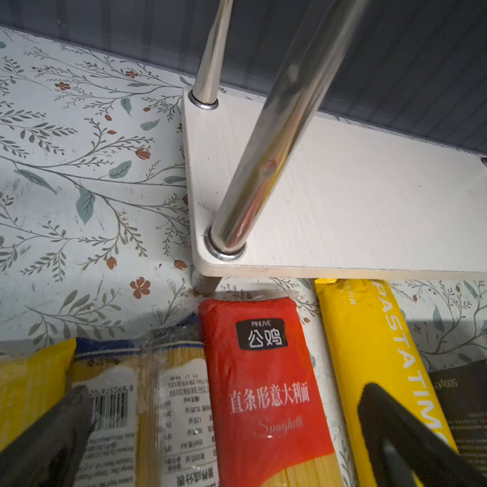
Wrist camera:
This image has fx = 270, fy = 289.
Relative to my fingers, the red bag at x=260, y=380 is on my right.
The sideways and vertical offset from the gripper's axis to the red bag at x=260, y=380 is 3 cm to the right and 7 cm down.
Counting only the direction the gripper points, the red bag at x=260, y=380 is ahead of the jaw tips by 6 cm.
